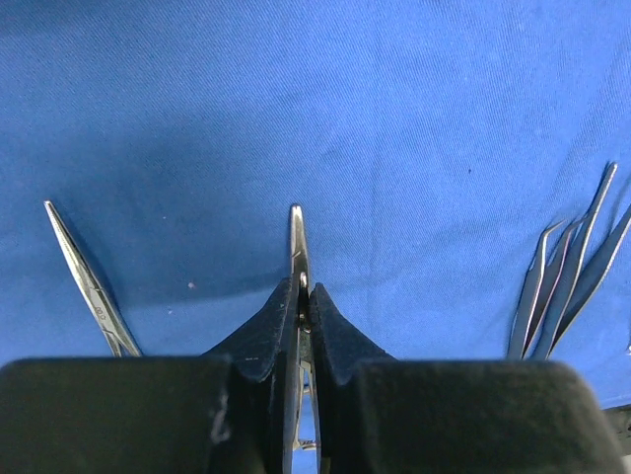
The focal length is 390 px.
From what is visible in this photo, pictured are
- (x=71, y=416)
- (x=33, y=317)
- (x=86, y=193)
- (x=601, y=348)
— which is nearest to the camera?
(x=71, y=416)

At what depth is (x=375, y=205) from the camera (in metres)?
0.145

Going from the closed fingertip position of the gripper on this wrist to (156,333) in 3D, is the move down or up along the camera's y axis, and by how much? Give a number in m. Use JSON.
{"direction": "down", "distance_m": 0.020}

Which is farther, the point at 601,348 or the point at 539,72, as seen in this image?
the point at 601,348

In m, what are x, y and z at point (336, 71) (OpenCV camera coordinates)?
(0.008, -0.050, 0.116)

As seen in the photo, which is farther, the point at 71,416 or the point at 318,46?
the point at 318,46

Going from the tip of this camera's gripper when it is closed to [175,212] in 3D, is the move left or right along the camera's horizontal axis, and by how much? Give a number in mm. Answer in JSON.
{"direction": "left", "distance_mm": 44}

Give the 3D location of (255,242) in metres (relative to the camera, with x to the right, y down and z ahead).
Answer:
(-0.020, 0.001, 0.144)

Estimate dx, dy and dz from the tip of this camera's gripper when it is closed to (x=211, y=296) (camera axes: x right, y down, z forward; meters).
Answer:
(-0.037, 0.004, 0.005)

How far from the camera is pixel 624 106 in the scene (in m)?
0.141

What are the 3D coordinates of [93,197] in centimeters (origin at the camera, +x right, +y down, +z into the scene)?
(-6.9, -1.4, 12.3)

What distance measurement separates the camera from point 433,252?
0.163m

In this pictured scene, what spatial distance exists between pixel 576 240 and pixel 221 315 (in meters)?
0.163

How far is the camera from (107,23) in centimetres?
9.8

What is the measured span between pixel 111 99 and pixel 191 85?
0.074 feet

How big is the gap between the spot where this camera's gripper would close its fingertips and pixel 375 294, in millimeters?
39

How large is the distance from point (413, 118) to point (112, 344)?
14.4 centimetres

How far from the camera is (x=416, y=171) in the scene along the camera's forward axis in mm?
140

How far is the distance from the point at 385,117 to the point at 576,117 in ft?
0.244

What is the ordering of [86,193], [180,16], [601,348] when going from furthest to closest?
1. [601,348]
2. [86,193]
3. [180,16]

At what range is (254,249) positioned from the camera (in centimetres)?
14.6

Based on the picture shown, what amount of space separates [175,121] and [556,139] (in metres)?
0.136

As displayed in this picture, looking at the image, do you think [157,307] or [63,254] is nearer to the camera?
[63,254]

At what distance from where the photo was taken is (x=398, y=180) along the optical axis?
0.461ft

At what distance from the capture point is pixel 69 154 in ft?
0.374

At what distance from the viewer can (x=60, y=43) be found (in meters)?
0.099

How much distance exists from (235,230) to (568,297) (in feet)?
0.552
